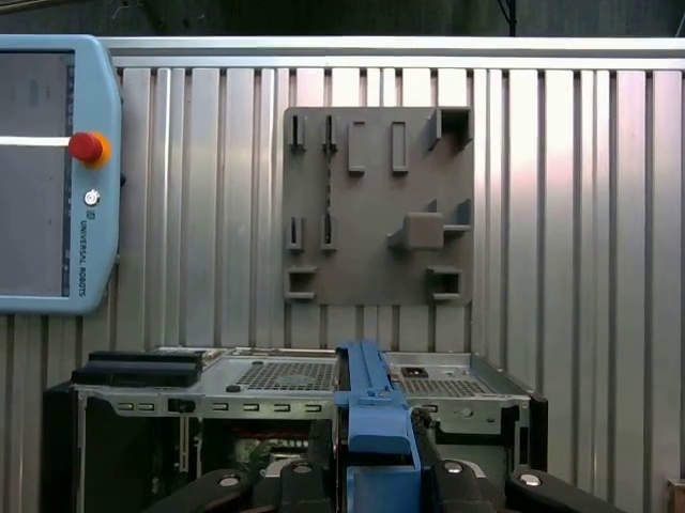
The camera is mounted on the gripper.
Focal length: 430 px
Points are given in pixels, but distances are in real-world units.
Pixel column 528, row 320 and pixel column 99, row 213 sit about 18.6 in from each other.
Pixel column 231, row 292 appears at a camera distance of 18.5 in.
The camera sees pixel column 306, row 52 at a depth of 18.7 in.
The distance from the camera to pixel column 211, row 144 comes out to 18.6 in.
Pixel column 643, row 182 appears at a camera distance of 18.3 in.
Seen from the camera, pixel column 528, row 320 lies at a depth of 18.3 in.
In camera coordinates, pixel column 627, row 286 has a depth of 18.2 in.
